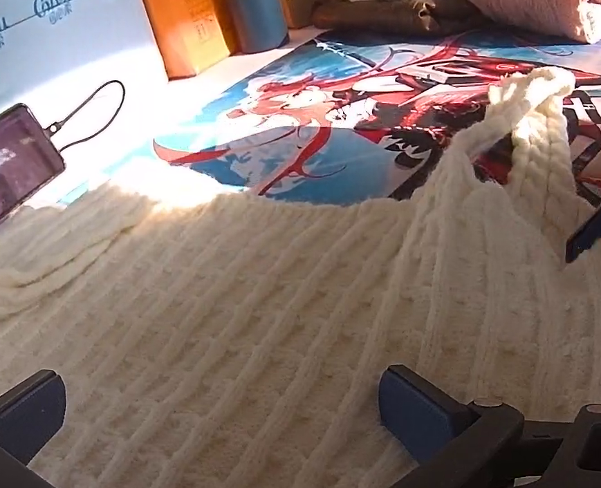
Q: how far away is the surface at (x=339, y=363) from the camera in this shot
(Unit: centimetres)
A: 16.7 centimetres
Q: What is the distance between the surface at (x=406, y=173) and the surface at (x=378, y=149), measured point to point? (Unit: centimetres)
A: 3.6 centimetres
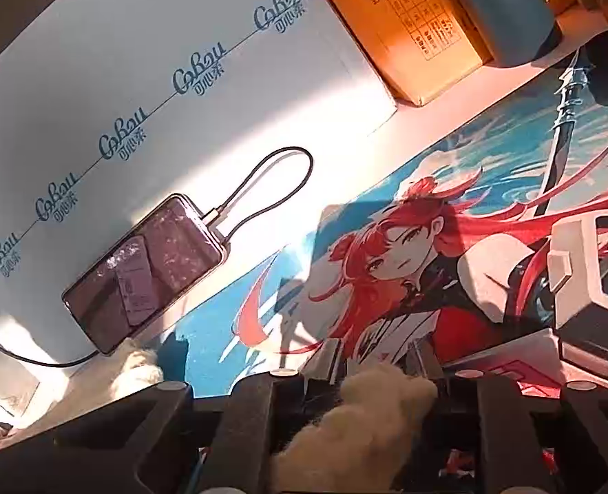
Q: how far away is the surface at (x=245, y=258) from the camera in this shot
(Unit: centimetres)
A: 42.4 centimetres
Q: What is the distance between the surface at (x=44, y=479) and the surface at (x=340, y=43), measured point to point? (Unit: centimetres)
A: 43.2 centimetres
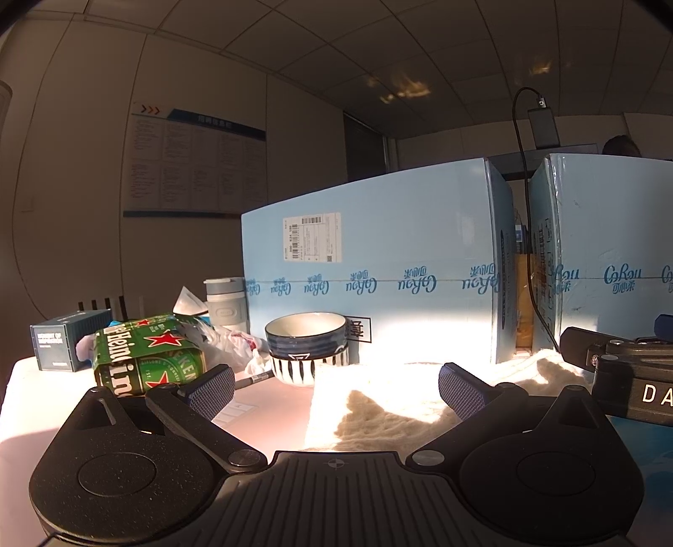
Q: how far away is the surface at (x=120, y=414) from the camera in this shot
(Unit: centimetres)
A: 6.8 centimetres
Q: What is the distance between the surface at (x=351, y=229) and the surface at (x=353, y=351), measured point to point? (Unit: centimetres)
A: 17.7 centimetres
